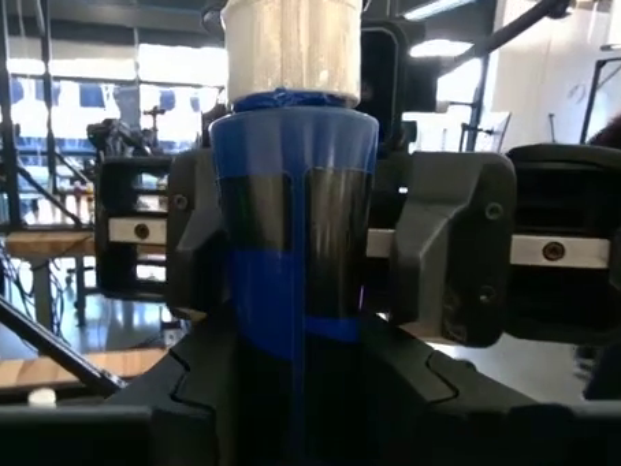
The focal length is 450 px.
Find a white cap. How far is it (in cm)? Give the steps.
Location: (292, 38)
Edges: (227, 51), (360, 51)
Size in the image = 360 - 227 = 133 px
Actual size ≈ 2.5 cm
Distance = focal length * actual size / size in the image = 450 * 2.5 / 133 = 8.5 cm
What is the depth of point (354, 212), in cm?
8.3
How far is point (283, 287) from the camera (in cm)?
8.2
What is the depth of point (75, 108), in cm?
407.6
